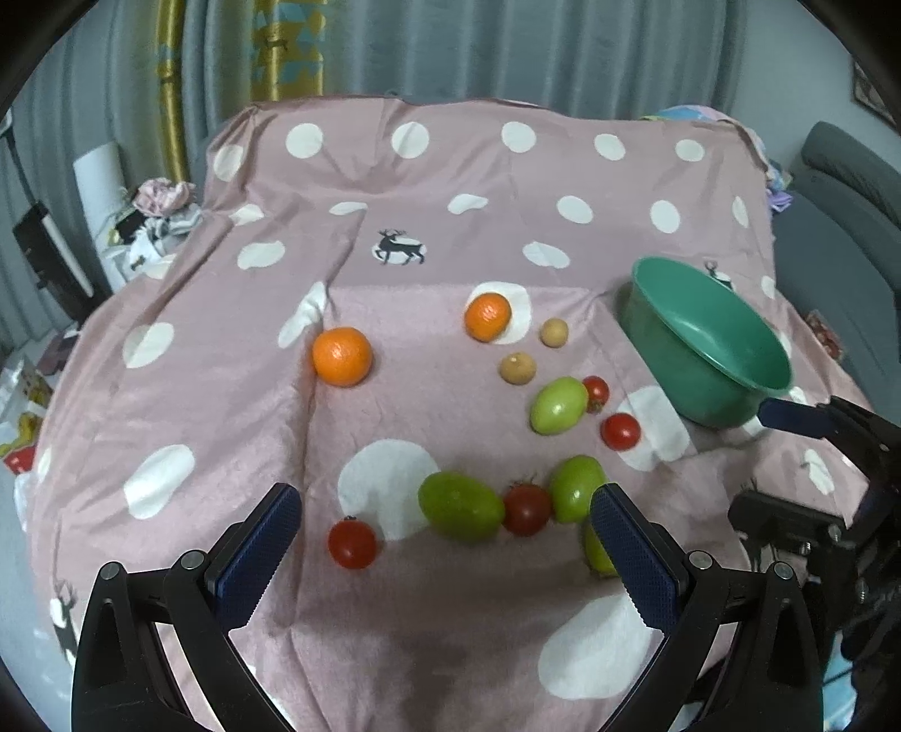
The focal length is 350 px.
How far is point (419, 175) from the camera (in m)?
0.530
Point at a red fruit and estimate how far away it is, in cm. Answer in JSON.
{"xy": [620, 431], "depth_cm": 23.0}
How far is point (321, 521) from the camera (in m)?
0.185
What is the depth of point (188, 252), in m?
0.359
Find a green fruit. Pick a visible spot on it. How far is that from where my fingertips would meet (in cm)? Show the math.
Where the fingertips would meet: pixel (447, 474), depth ≈ 13.1 cm
Green fruit: pixel (461, 507), depth ≈ 17.4 cm
Ahead = object depth - fingertip depth = 17.4 - 13.1 = 4.3 cm
Right of the fingertips ≈ 0.7 cm
Down from the fingertips ≈ 3.0 cm
Straight-line distance = sqrt(ahead^2 + right^2 + down^2) = sqrt(4.3^2 + 0.7^2 + 3.0^2) = 5.3 cm
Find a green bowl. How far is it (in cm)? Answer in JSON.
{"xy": [711, 326], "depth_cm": 33.5}
